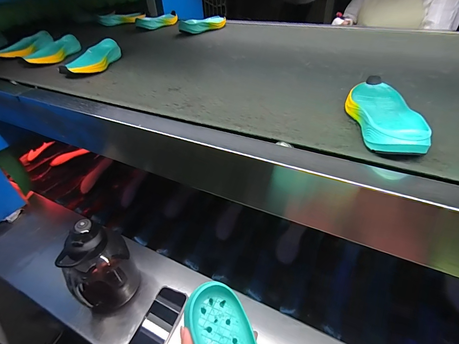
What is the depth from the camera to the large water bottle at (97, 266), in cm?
59.2
